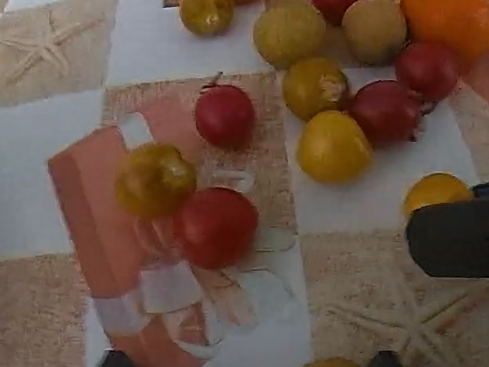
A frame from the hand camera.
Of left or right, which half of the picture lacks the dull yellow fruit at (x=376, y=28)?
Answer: left
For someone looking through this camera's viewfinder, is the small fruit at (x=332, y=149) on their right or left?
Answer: right
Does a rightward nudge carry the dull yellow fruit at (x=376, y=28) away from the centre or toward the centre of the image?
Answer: away from the centre
